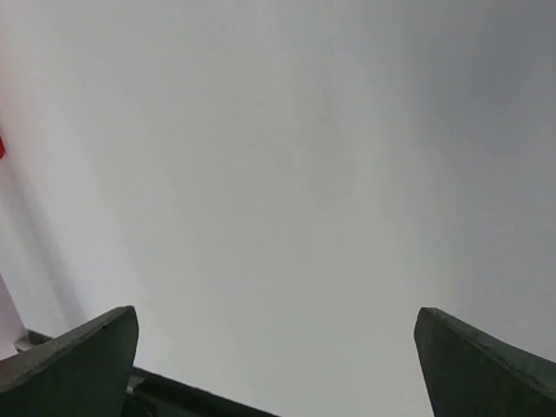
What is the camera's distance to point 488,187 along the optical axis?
260mm

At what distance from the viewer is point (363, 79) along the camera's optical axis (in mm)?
277

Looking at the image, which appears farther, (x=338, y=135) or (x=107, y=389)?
(x=338, y=135)

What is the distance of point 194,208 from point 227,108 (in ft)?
0.323

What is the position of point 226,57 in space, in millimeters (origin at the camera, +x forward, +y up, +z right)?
(327, 97, -34)

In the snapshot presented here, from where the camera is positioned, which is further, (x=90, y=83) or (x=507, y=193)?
(x=90, y=83)

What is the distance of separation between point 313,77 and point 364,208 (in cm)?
8.4

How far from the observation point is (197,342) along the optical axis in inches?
19.07

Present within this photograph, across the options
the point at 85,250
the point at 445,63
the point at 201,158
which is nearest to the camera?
the point at 445,63

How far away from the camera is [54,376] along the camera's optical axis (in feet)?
0.319

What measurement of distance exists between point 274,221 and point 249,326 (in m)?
0.113

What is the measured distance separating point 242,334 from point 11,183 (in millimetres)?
373

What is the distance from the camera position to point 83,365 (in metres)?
0.109

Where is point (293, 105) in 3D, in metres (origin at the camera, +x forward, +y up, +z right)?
(0.310, 0.063, 0.009)

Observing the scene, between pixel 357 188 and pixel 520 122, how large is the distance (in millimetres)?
99

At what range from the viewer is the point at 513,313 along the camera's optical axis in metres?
0.275

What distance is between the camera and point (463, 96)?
250 millimetres

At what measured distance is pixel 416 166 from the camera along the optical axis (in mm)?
279

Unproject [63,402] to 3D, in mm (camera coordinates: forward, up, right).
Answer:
(100, -40, -44)

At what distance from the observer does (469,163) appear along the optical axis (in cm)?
26.1

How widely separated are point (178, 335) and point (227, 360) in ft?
0.217

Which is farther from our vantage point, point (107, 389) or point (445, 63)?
point (445, 63)

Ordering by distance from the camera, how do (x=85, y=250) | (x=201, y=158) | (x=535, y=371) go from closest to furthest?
(x=535, y=371) → (x=201, y=158) → (x=85, y=250)
